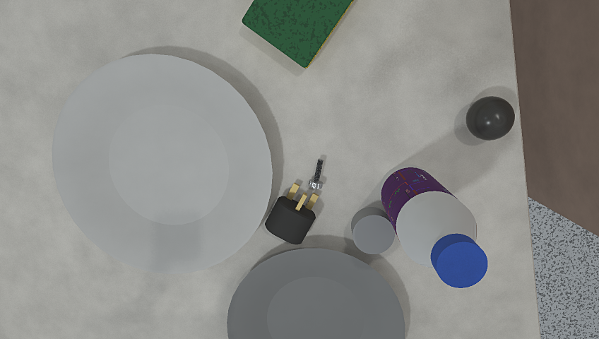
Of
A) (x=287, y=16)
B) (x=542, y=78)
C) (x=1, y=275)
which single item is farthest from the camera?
(x=542, y=78)

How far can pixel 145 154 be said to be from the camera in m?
0.39

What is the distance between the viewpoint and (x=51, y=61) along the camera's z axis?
0.38 metres

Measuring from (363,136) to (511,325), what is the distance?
0.26m

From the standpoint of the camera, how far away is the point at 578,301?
115.1 centimetres

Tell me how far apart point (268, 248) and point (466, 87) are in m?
0.26

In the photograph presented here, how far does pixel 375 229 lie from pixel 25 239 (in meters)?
0.39

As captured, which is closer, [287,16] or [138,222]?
[287,16]

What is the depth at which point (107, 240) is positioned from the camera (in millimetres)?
401

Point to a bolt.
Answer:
[316, 177]

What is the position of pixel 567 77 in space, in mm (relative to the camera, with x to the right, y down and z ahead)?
(514, -177, 738)

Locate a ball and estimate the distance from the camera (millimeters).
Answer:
(490, 118), 330 millimeters

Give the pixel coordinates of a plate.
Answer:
(162, 164)

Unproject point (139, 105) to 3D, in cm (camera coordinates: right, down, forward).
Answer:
(-15.9, -6.3, 38.2)

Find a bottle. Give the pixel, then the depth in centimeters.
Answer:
[433, 225], 25.4 centimeters

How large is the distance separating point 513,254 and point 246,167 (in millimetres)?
287

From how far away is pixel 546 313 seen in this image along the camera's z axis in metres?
1.17

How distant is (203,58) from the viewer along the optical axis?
37.3 cm

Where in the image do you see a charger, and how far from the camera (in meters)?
(292, 217), 0.368 meters

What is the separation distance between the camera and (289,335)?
429 mm

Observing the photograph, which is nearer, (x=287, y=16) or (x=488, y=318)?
(x=287, y=16)

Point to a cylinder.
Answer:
(372,230)

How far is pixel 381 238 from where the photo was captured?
37.5 centimetres
